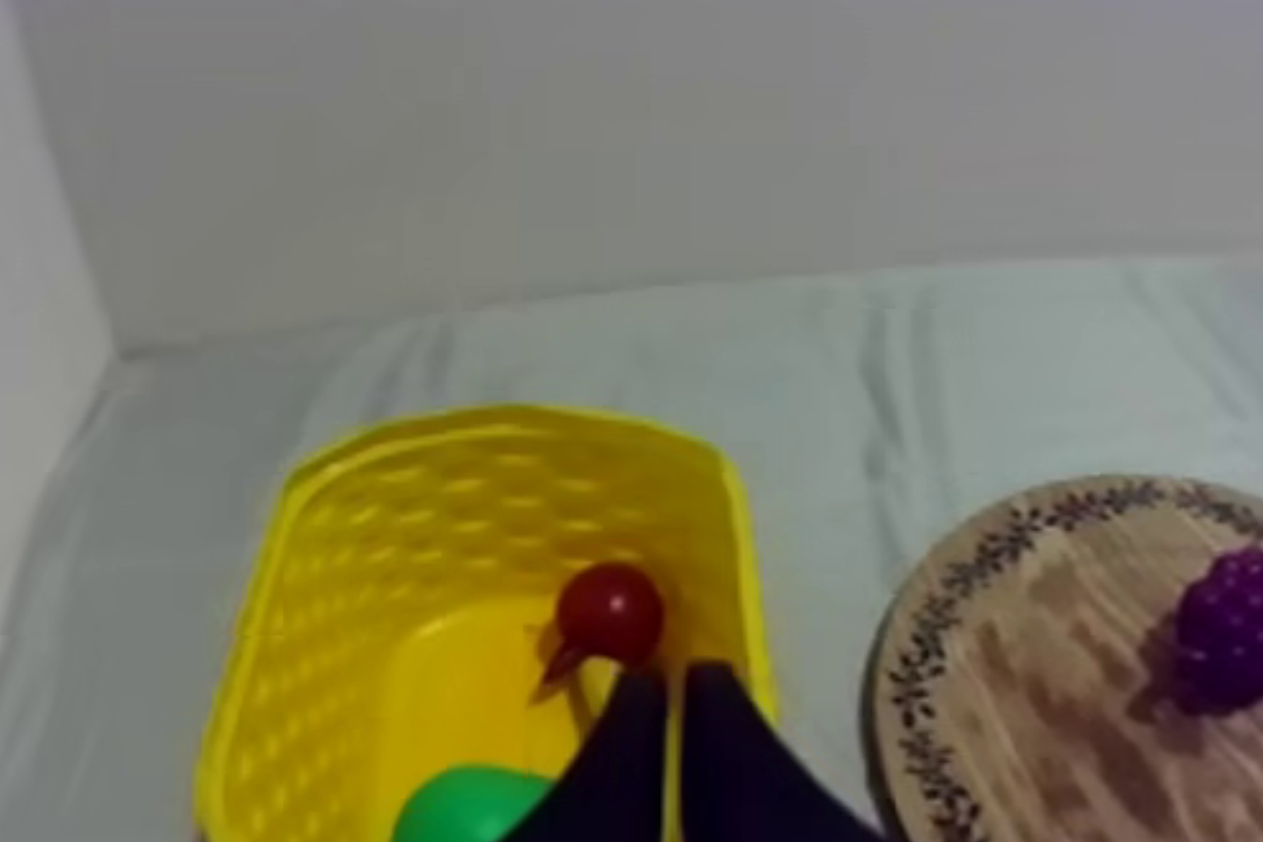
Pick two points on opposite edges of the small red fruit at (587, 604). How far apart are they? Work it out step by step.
Physical size ≈ 3.7 cm
Opposite edges: (578, 573), (603, 656)
Size in the image = sqrt((603 - 578)^2 + (656 - 573)^2) = 87 px
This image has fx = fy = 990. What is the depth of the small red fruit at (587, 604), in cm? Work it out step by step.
Depth = focal length * physical size / size in the image = 990 * 3.7 / 87 = 42.1 cm
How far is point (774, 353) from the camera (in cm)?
61.2
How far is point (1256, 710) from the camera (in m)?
0.374
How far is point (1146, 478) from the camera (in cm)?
48.8
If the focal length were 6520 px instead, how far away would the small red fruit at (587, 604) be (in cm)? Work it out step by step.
Depth = focal length * physical size / size in the image = 6520 * 3.7 / 87 = 277.3 cm
